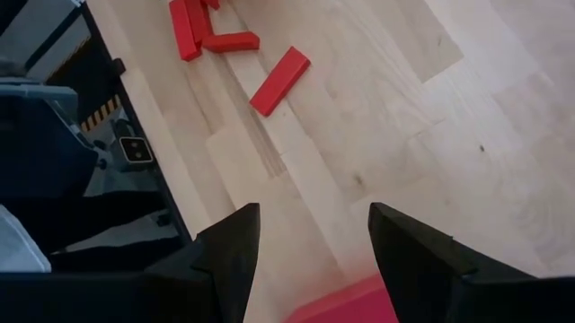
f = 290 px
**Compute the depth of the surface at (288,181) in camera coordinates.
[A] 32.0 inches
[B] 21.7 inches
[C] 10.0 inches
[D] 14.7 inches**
[D]

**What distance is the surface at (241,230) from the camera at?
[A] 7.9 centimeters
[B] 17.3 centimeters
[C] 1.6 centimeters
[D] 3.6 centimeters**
[A]

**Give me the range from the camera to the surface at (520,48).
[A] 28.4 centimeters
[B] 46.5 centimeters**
[A]

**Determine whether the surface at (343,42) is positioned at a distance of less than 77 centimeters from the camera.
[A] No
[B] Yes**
[B]

